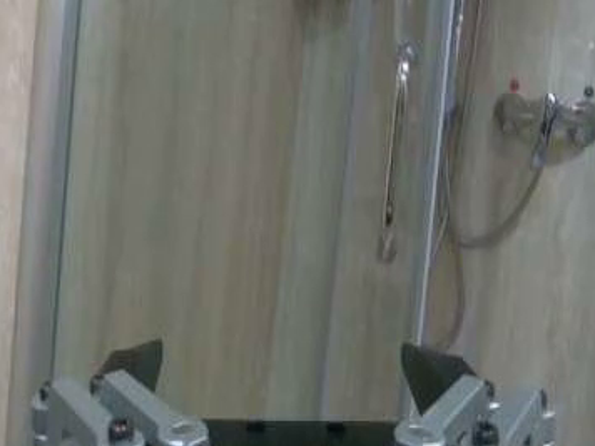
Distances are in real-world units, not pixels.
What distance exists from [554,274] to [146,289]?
0.941 metres

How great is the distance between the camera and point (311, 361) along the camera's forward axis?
579 mm

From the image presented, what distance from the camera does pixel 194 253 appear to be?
0.625 meters

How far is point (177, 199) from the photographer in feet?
2.084

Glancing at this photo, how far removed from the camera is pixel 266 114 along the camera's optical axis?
0.584 metres

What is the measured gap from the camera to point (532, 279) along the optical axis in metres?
1.252

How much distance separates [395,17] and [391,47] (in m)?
0.022

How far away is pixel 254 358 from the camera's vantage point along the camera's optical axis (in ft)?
1.965

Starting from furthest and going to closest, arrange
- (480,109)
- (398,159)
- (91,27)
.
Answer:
1. (480,109)
2. (91,27)
3. (398,159)

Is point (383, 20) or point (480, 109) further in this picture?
point (480, 109)

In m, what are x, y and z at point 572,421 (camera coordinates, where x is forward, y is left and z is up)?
(1.230, -0.587, -0.318)

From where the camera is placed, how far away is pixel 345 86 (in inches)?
21.77

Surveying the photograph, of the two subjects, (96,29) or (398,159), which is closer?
(398,159)

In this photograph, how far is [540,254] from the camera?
124.2cm

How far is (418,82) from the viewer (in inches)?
20.55

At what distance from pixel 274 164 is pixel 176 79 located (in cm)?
14.9

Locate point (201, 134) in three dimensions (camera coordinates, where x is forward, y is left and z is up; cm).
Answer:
(61.9, 11.1, 7.7)

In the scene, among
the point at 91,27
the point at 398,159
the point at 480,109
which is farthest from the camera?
the point at 480,109

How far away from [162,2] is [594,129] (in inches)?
37.77

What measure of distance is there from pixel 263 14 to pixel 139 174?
0.213 m

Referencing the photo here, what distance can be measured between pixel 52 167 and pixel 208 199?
204mm

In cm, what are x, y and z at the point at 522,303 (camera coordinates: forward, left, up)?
(126.1, -49.9, -13.2)
